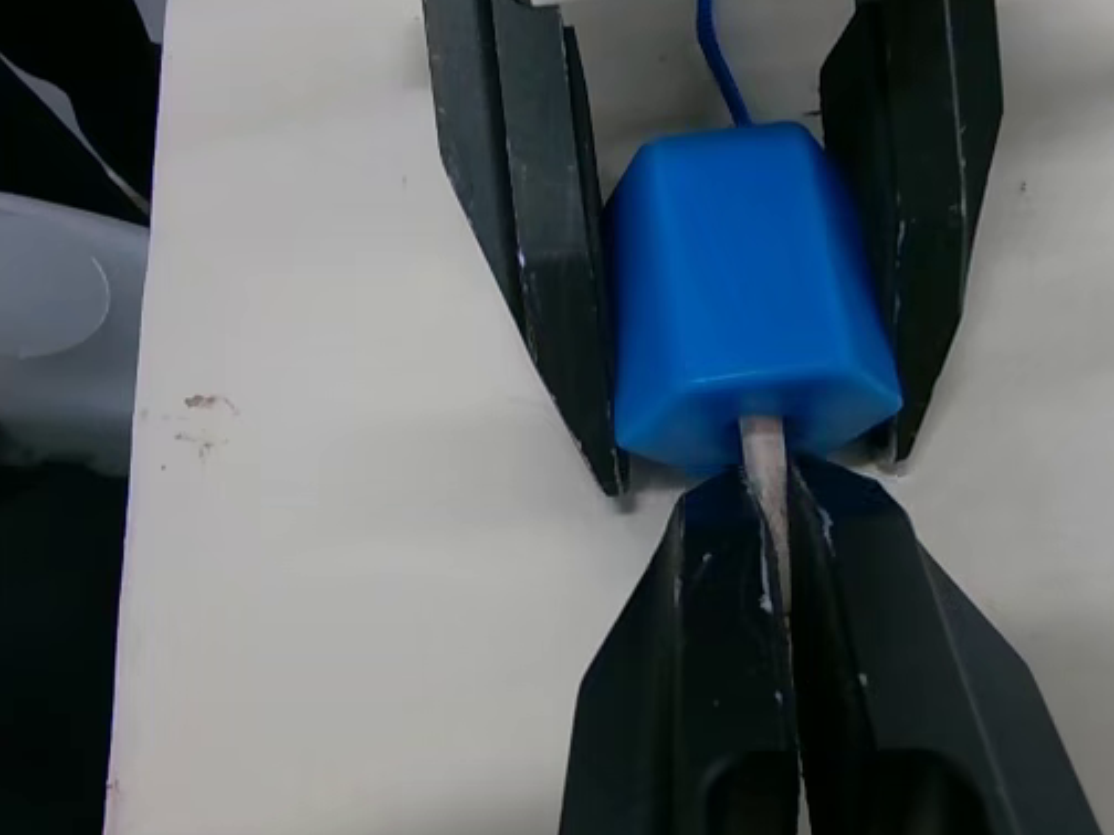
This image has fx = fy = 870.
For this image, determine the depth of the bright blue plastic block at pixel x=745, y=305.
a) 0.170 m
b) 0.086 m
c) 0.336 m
b) 0.086 m
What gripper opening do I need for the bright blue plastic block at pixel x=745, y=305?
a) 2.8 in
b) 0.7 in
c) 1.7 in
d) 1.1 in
d) 1.1 in
